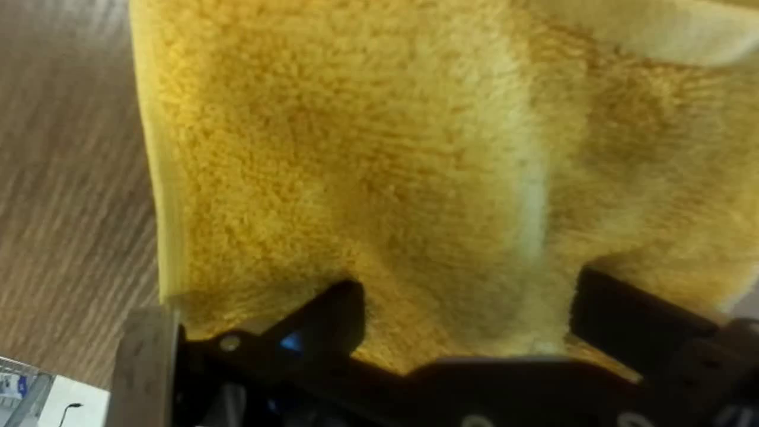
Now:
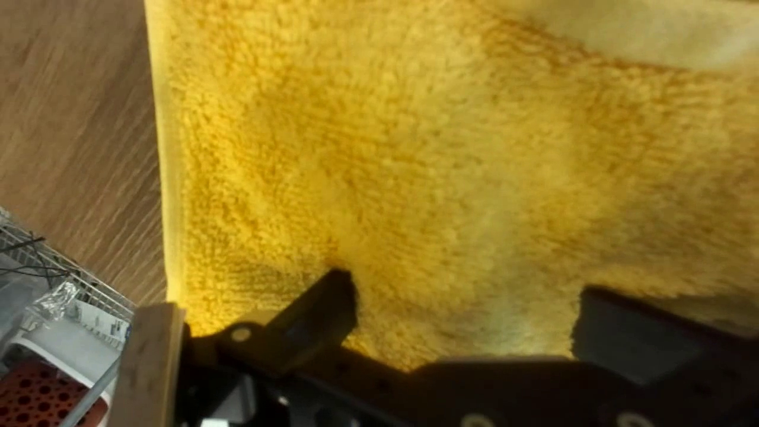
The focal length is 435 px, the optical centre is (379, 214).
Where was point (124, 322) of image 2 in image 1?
[10, 376]
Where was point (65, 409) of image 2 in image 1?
out of view
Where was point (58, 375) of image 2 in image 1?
out of view
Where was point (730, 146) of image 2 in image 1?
moved
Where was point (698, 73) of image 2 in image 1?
moved
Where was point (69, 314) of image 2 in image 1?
out of view
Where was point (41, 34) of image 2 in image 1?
out of view
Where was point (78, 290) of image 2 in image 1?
out of view
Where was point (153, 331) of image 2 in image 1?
on the gripper
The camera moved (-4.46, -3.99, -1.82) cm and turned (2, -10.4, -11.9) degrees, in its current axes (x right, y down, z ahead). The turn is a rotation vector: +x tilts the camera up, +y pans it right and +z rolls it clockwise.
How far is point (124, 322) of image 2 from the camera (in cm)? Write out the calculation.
Match in image 1: (10, 376)
Lens distortion: small
Without the rotation = (10, 376) rotated by (-2, 10.4, 11.9) degrees = (103, 309)
Parallax in x = 103 - 124 = -21 px
Pixels from centre = 103 - 379 = -276 px
Depth = (focal length * move right - pixels from centre * move ahead) / parallax = (435 * (-4.46) - (-276) * (-1.82)) / (-21) = (-1940.1 - 502.32) / (-21) = -2442.42 / (-21) = 116.3 cm
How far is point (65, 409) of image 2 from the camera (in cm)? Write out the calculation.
Match in image 1: out of view, so can't triangulate
Depth by eye: about 100.7 cm
